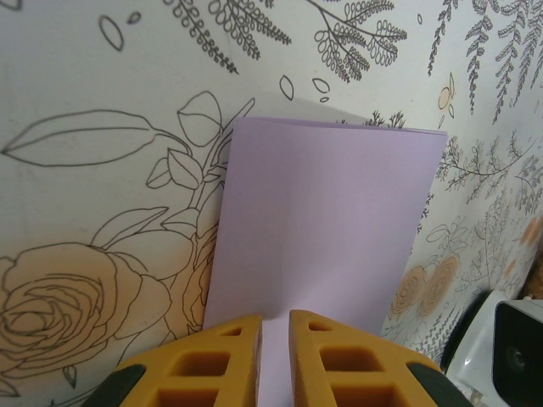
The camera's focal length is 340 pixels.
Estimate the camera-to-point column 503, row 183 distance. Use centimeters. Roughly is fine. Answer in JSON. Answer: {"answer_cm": 19}
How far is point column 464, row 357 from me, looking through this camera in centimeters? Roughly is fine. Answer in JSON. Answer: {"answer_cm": 24}
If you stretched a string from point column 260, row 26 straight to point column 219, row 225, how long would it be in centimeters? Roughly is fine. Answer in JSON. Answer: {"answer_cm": 4}
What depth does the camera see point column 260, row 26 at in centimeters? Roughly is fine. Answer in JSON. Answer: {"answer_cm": 6}
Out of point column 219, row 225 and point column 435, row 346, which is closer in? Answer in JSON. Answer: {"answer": "point column 219, row 225"}
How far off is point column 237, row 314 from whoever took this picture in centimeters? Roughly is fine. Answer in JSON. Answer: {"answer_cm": 9}
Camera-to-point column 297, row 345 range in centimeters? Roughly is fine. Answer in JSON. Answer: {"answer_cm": 7}
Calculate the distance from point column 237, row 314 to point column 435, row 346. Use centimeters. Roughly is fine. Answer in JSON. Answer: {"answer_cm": 21}
